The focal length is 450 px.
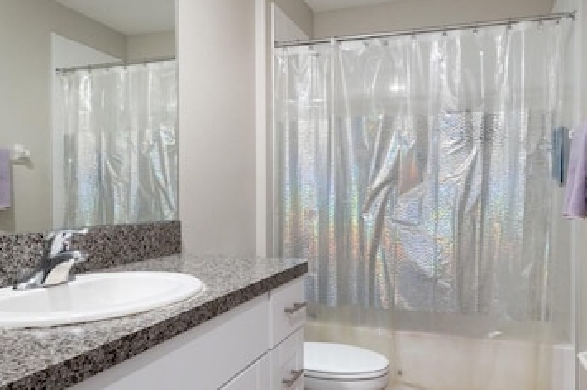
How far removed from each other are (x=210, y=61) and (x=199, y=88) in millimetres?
161

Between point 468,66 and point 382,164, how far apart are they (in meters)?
0.59

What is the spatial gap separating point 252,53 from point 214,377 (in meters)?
1.75

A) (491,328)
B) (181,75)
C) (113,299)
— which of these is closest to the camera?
(113,299)

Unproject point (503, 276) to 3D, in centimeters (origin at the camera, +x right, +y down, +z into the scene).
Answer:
(97, 38, 199)

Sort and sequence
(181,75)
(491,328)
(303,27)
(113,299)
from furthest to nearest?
(303,27) → (491,328) → (181,75) → (113,299)

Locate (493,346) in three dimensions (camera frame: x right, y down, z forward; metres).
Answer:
(0.96, 0.73, 2.07)

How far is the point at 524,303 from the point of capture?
1.96 meters

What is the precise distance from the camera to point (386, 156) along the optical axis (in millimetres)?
2161

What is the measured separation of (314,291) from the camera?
227 centimetres

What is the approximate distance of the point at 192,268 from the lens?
1.37m

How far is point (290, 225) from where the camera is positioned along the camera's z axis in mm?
2307

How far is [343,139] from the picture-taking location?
7.35 feet

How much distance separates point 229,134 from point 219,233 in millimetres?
459

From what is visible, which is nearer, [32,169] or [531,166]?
[32,169]

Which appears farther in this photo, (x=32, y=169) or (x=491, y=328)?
(x=491, y=328)

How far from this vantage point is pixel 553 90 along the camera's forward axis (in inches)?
76.4

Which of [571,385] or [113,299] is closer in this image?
[113,299]

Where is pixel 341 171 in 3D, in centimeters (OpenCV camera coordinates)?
(25, -11, 223)

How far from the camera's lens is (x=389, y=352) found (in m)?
2.24

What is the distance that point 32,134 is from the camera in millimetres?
1218

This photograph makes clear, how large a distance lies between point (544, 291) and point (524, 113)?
0.80 meters

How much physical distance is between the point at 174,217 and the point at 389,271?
42.1 inches
